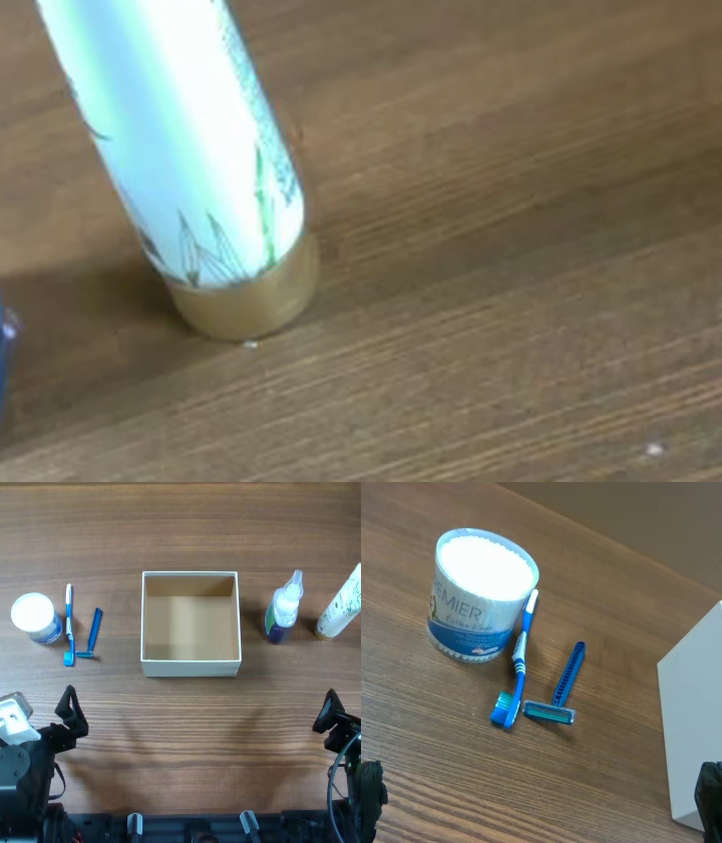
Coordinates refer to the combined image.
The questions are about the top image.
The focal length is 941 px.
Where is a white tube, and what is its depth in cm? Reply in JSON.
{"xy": [156, 82], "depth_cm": 21.4}
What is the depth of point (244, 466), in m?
0.26
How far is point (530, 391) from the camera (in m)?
0.26
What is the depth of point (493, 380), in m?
0.26
